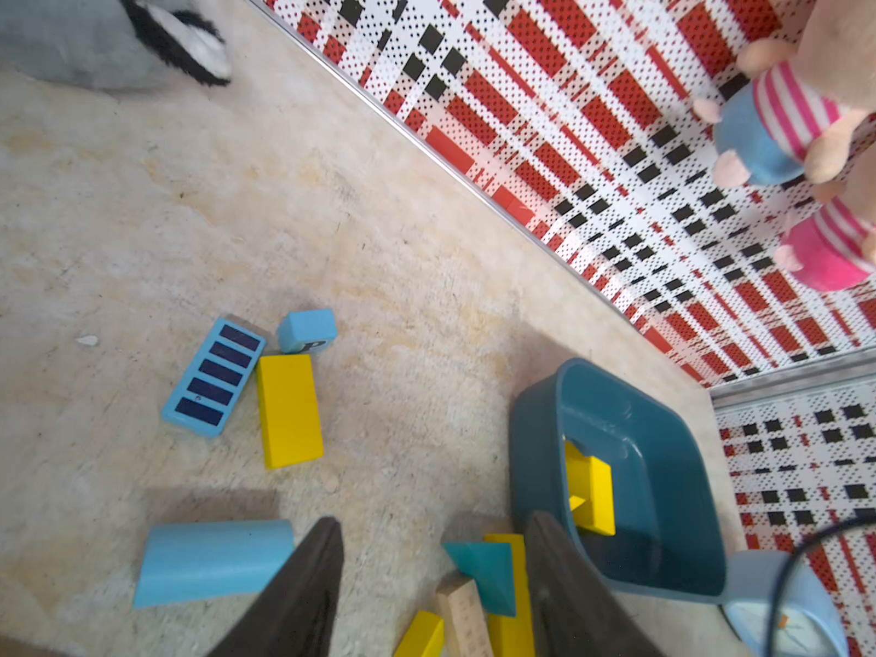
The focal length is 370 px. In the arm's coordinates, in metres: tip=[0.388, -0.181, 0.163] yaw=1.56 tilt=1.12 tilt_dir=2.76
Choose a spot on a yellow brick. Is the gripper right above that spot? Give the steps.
Yellow brick: at (289, 409)
Where the gripper would land: (283, 543)
Gap right in the picture ≈ -0.005 m
Gap up in the picture ≈ 0.065 m
Picture right, in the arm's axes = (cos(yaw), sin(yaw)) = (cos(1.56), sin(1.56)) = (0.011, 1.000)
Picture up, in the arm's axes = (-sin(yaw), cos(yaw)) = (-1.000, 0.011)
Move = gap right × picture right + gap up × picture up = -0.005 × (0.011, 1.000) + 0.065 × (-1.000, 0.011) = (-0.065, -0.004) m
Target = tip + move = (0.388, -0.181) + (-0.065, -0.004) = (0.323, -0.185) m
Distance to move = √((-0.065)² + (-0.004)²) = 0.065 m
Lined up (within 0.02 m)? 0.065 ≥ 0.02, so no
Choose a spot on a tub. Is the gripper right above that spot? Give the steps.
Tub: at (533, 409)
Where the gripper would land: (283, 543)
Gap right in the picture ≈ 0.193 m
Gap up in the picture ≈ 0.098 m
Picture right, in the arm's axes = (cos(yaw), sin(yaw)) = (cos(1.56), sin(1.56)) = (0.011, 1.000)
Picture up, in the arm's axes = (-sin(yaw), cos(yaw)) = (-1.000, 0.011)
Move = gap right × picture right + gap up × picture up = 0.193 × (0.011, 1.000) + 0.098 × (-1.000, 0.011) = (-0.096, 0.194) m
Target = tip + move = (0.388, -0.181) + (-0.096, 0.194) = (0.292, 0.013) m
Distance to move = √((-0.096)² + 0.194²) = 0.216 m
Lined up (within 0.02 m)? 0.216 ≥ 0.02, so no
